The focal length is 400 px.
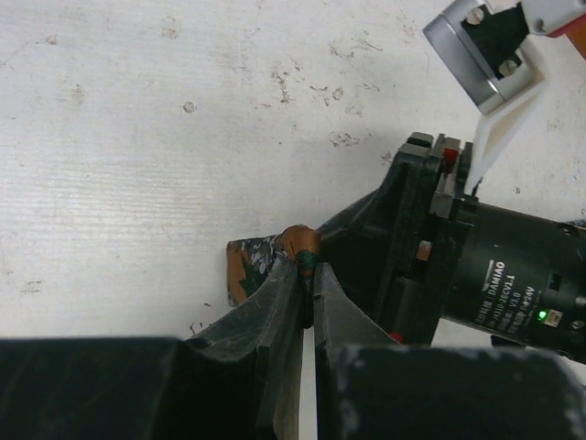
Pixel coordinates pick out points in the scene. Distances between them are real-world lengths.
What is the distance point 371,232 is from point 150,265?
0.129m

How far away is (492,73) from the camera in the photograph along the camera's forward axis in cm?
13.5

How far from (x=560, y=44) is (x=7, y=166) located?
17.28 inches

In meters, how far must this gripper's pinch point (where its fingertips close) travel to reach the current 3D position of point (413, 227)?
0.045

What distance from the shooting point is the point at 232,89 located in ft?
0.826

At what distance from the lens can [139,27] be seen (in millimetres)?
240

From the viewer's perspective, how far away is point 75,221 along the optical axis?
21.8 cm

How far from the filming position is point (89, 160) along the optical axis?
22.4 cm

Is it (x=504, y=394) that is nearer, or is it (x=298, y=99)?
(x=504, y=394)

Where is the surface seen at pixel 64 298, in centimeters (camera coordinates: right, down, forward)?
(-11.8, 4.1, 21.2)

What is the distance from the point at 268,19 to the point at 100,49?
10.5 cm

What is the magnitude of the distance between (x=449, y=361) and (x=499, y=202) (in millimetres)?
315

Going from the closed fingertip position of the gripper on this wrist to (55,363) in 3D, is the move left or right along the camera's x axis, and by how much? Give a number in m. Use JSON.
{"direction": "left", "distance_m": 0.025}

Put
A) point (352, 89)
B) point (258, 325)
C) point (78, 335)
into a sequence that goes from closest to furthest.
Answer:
point (258, 325)
point (78, 335)
point (352, 89)

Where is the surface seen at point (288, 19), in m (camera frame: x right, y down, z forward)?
(-0.002, -0.135, 0.269)

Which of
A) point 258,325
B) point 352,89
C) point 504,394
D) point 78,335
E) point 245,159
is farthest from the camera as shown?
point 352,89

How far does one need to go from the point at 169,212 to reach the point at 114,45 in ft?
0.330

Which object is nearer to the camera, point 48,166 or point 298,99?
point 48,166

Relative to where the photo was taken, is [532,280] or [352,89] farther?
[352,89]

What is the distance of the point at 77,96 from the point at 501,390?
251 millimetres

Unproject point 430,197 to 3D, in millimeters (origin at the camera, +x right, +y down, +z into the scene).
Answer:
(52, -8, 147)

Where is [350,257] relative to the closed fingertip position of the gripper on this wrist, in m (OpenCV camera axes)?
(0.020, -0.002, 0.027)

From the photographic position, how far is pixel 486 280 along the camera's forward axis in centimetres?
15.1

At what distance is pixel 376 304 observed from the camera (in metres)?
0.168

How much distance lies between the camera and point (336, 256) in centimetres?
18.0

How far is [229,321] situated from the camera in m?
0.089

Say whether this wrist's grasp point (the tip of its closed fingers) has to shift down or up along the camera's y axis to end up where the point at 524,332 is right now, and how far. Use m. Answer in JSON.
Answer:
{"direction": "down", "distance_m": 0.027}
